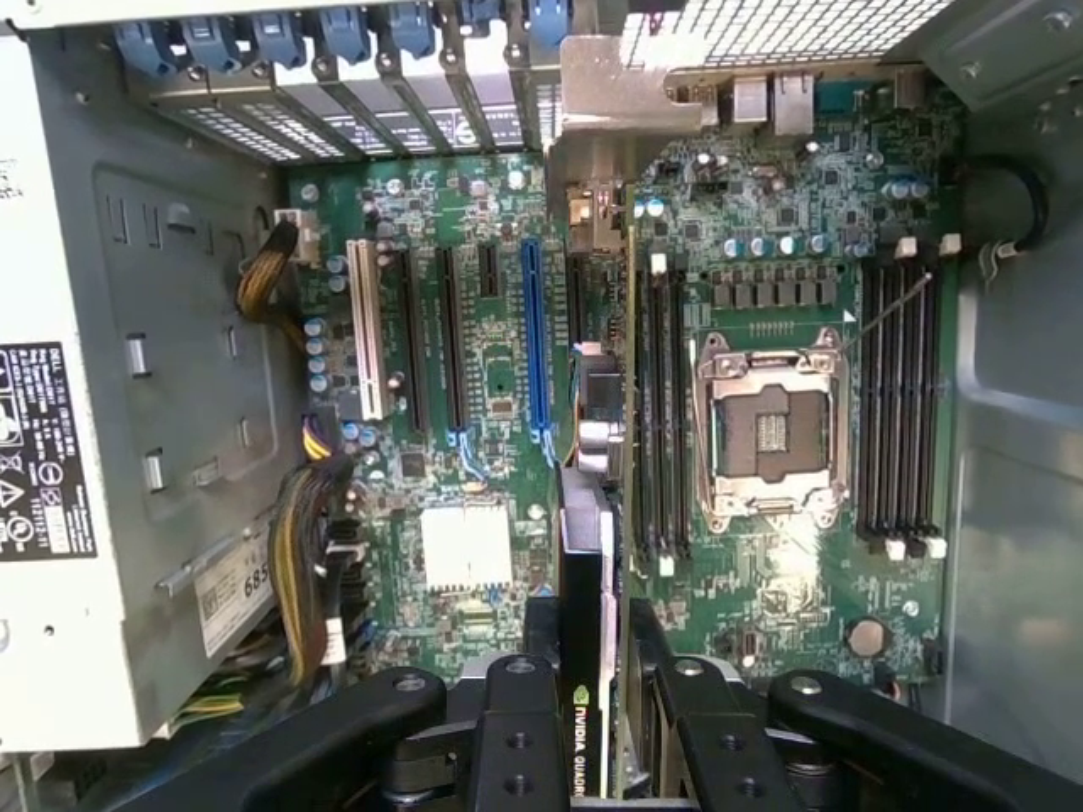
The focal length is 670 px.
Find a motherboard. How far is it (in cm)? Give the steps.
Position in the image: (452, 308)
Edge pixels: (308, 382), (950, 382)
Span in the image = 950 - 308 = 642 px
Real span ≈ 31.6 cm
Depth = focal length * real span / span in the image = 670 * 31.6 / 642 = 33.0 cm
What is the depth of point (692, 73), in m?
0.27
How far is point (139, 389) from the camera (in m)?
0.21
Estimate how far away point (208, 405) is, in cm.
25.6
